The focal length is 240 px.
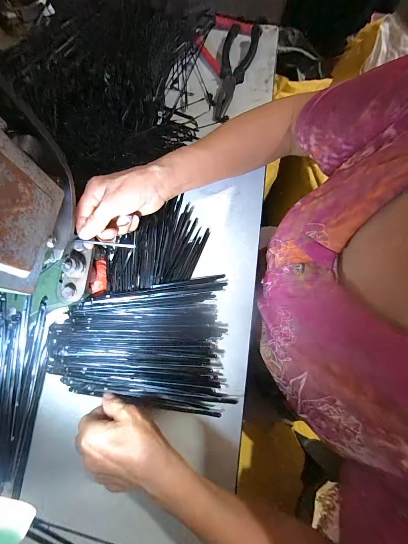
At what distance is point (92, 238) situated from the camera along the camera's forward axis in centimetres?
28.2

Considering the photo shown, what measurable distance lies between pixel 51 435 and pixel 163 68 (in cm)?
59.8

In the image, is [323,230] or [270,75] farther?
[270,75]

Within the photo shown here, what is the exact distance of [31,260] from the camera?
0.555 ft

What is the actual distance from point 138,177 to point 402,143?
0.23 metres

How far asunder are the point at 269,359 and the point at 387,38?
0.80m

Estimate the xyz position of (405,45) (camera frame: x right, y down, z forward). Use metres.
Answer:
(0.470, -0.529, 0.594)

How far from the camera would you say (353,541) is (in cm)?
23.5

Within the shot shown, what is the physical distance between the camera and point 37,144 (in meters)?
0.20

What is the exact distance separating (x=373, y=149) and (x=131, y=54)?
405mm

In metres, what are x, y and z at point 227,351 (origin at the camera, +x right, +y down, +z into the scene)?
(0.029, 0.104, 0.323)

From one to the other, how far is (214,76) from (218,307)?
1.314 ft

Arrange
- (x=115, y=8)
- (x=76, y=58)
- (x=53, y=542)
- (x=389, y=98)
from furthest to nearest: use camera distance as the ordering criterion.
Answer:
(x=115, y=8), (x=76, y=58), (x=53, y=542), (x=389, y=98)

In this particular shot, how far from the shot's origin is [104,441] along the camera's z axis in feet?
0.75

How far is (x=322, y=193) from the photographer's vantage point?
0.26 metres

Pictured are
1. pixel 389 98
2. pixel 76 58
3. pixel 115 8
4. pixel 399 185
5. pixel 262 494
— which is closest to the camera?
pixel 399 185

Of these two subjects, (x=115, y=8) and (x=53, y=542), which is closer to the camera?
(x=53, y=542)

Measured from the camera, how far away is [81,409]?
35.9cm

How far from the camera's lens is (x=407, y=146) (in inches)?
7.46

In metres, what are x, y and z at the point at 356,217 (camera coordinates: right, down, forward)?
(0.122, -0.044, 0.205)

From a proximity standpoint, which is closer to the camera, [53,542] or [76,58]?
[53,542]

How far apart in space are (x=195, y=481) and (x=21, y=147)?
1.046ft

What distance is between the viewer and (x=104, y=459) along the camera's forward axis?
0.735 ft
